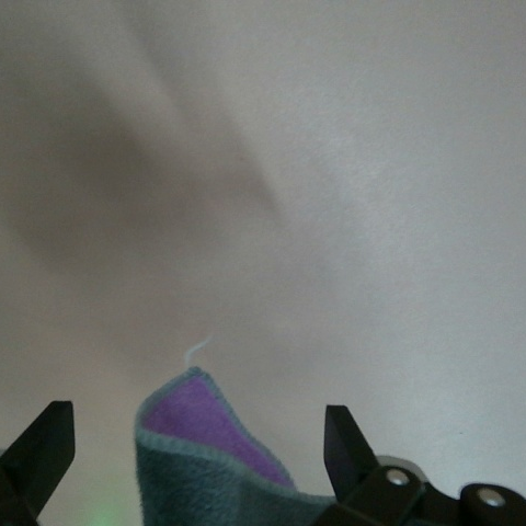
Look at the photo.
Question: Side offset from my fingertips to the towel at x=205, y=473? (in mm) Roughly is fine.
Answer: Right by 3 mm.

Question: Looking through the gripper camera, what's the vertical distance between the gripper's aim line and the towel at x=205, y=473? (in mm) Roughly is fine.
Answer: Down by 9 mm.

